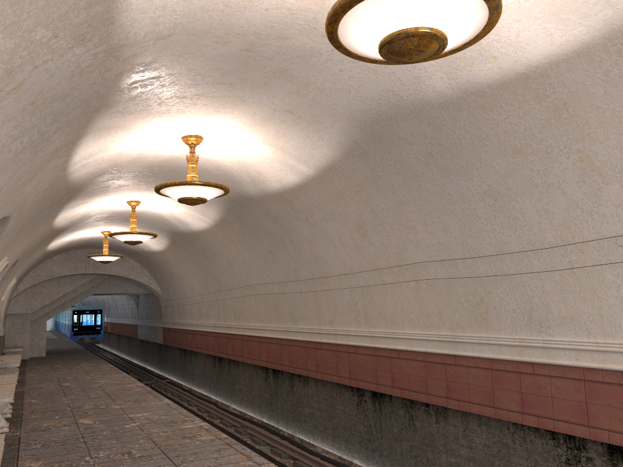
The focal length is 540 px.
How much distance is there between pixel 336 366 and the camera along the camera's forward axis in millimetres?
9439

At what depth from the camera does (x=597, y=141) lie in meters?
4.54

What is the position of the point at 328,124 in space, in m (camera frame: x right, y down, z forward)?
(0.20, -1.30, 6.44)

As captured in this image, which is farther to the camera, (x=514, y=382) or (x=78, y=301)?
(x=78, y=301)

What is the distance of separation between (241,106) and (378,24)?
3.63 meters

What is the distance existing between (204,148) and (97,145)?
5.81 feet

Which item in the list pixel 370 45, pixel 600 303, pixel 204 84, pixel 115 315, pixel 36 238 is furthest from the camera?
pixel 115 315

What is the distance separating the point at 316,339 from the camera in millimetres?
10120

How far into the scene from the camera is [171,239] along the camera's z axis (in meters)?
15.1

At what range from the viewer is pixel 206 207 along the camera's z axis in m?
11.2

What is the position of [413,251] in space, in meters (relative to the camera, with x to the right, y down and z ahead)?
(1.37, 0.24, 7.25)

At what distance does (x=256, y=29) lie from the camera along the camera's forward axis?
458 cm

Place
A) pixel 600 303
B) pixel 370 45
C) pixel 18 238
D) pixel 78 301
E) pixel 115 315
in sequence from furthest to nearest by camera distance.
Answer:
pixel 115 315 > pixel 78 301 > pixel 18 238 > pixel 600 303 > pixel 370 45

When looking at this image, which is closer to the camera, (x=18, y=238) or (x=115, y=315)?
(x=18, y=238)

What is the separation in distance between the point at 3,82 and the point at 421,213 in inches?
192

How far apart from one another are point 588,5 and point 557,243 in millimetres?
2378

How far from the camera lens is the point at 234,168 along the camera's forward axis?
8.71 metres

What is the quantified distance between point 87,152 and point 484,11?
207 inches

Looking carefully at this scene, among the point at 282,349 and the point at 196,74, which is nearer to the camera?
the point at 196,74

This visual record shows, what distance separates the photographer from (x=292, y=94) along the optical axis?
596 centimetres

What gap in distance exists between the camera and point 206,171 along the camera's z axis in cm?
914

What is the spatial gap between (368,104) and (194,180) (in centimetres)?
251

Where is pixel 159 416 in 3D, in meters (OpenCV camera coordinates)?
(-2.38, 2.86, 8.42)
